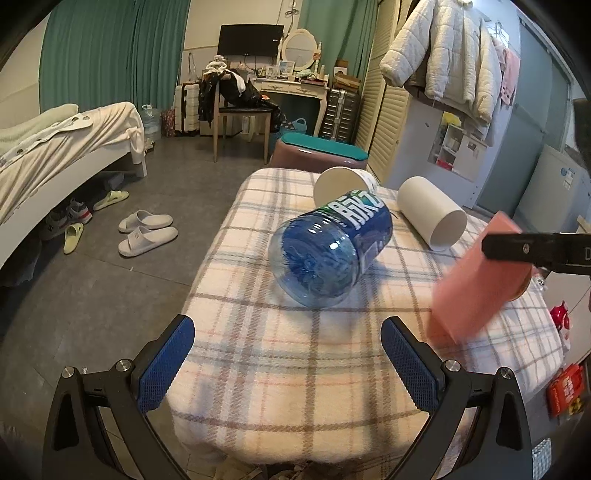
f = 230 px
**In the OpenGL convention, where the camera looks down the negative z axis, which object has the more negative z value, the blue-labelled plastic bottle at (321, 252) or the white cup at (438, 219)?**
the white cup

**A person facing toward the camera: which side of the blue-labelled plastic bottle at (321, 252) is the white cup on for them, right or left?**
left

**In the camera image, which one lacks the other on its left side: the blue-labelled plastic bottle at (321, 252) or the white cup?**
the blue-labelled plastic bottle

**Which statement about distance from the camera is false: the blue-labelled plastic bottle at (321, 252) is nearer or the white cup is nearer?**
the white cup is nearer

